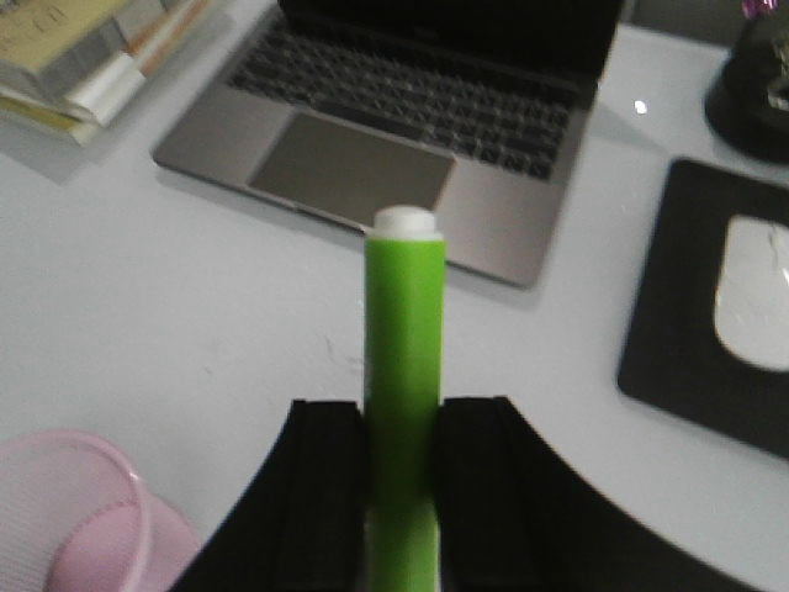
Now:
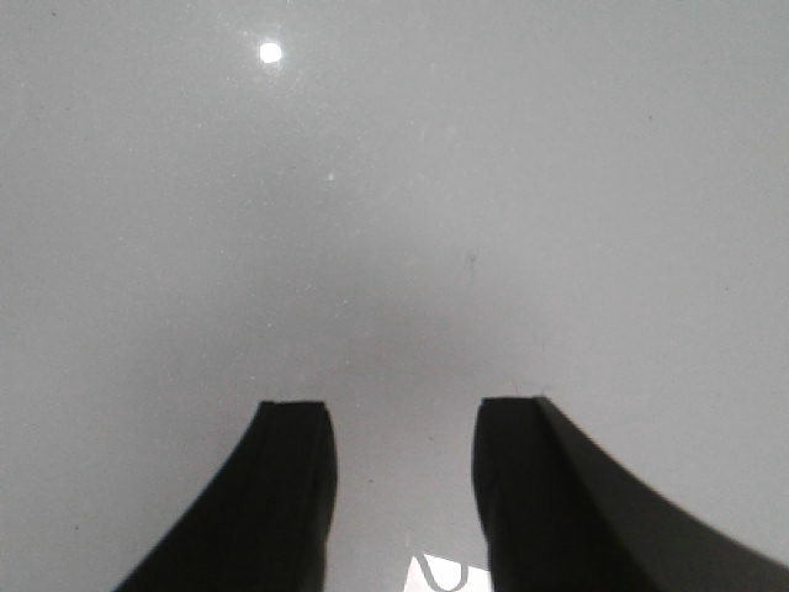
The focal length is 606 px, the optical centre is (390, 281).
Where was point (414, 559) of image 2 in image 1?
out of view
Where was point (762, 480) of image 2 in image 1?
out of view
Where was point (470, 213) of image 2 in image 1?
out of view
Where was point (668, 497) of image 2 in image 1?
out of view
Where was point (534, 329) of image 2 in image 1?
out of view
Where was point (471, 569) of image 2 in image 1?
out of view
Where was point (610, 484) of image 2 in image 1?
on the gripper
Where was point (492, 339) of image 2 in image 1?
out of view
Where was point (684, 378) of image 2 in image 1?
out of view
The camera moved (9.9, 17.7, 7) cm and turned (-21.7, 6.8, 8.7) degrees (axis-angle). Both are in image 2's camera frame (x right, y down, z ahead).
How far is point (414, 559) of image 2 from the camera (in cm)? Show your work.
Same point in image 1: out of view, so can't triangulate
Depth by eye ≈ 23.1 cm
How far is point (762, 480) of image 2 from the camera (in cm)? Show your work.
Same point in image 1: out of view, so can't triangulate
Depth by eye ≈ 24.4 cm
